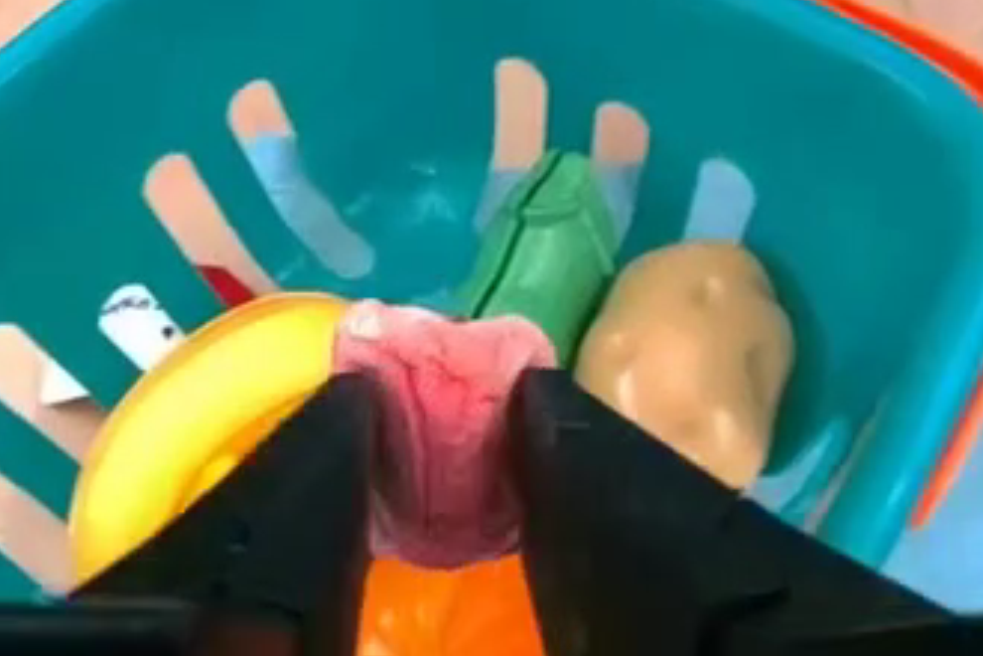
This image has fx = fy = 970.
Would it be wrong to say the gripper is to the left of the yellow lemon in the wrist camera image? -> yes
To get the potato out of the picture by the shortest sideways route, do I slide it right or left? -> right
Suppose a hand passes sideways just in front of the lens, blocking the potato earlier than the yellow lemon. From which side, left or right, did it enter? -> right
